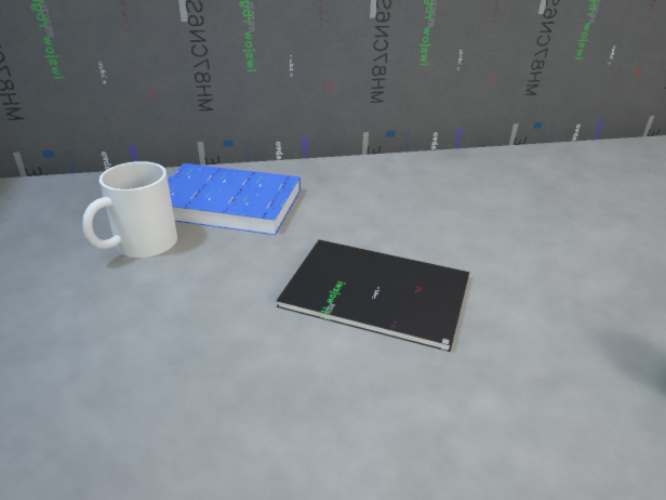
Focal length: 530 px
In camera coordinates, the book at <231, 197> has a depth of 0.695 metres.
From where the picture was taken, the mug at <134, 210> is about 0.584 metres away.
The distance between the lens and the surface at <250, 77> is 0.808 metres.
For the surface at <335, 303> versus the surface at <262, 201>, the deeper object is the surface at <262, 201>.
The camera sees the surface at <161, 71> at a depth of 0.779 metres.
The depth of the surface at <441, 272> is 0.592 metres.
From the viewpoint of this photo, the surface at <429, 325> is 0.521 metres away.
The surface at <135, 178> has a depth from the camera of 0.635 metres.
